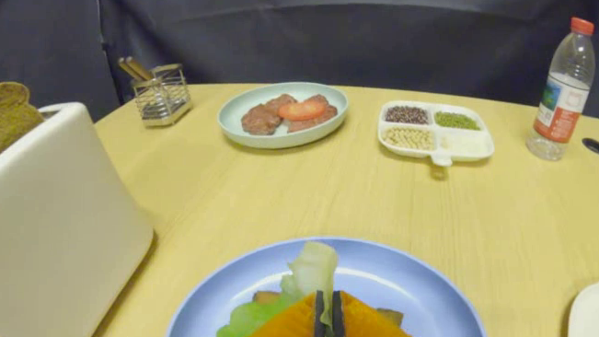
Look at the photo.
the blue plate located at column 417, row 288 observed depth (inches) = 7
the pale green plate located at column 282, row 114 distance from viewpoint (inches) = 18
closer to camera (point column 544, row 225 vs point column 328, row 165) = point column 544, row 225
farther item, point column 323, row 307 vs point column 276, row 119 = point column 276, row 119
depth of point column 551, row 145 (inches) = 12
